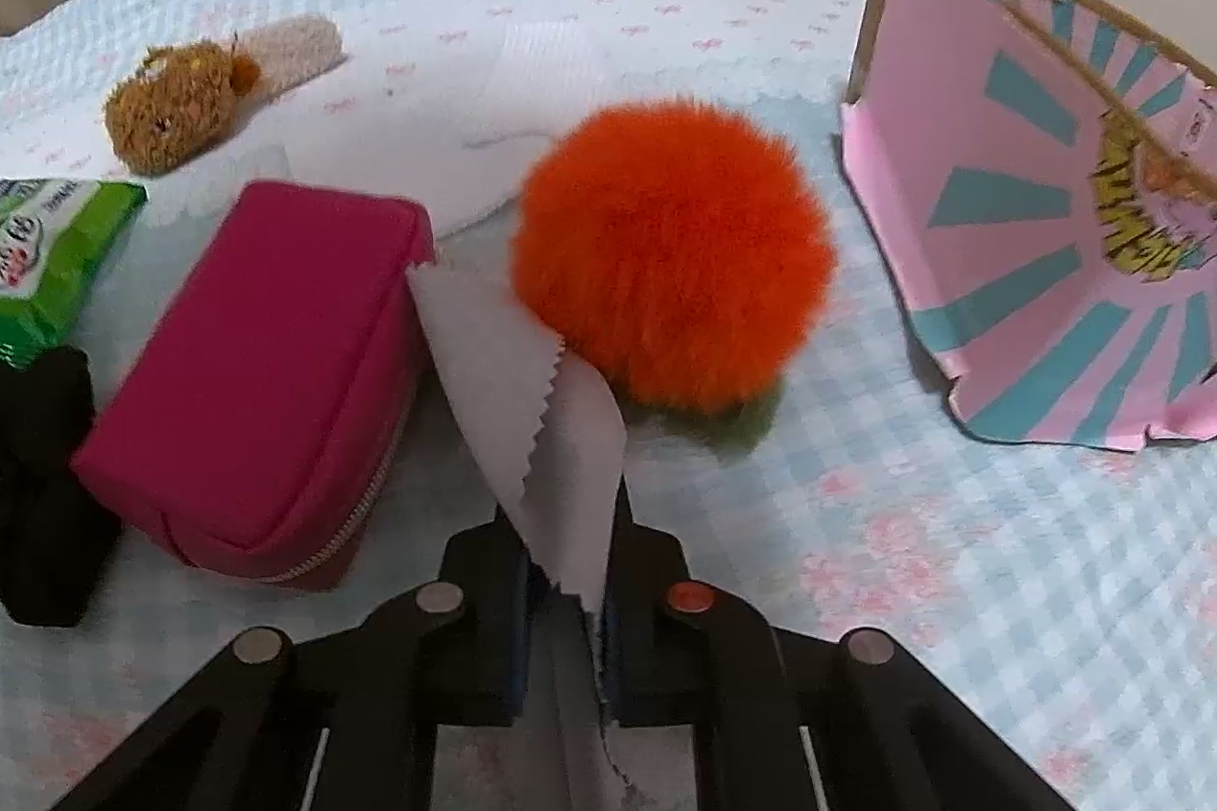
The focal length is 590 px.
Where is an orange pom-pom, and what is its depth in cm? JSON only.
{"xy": [676, 247], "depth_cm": 11.3}
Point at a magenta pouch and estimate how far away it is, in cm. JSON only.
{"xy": [249, 438], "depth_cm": 10.3}
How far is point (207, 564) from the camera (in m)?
0.10
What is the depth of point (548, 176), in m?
0.13
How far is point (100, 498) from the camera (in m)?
0.10
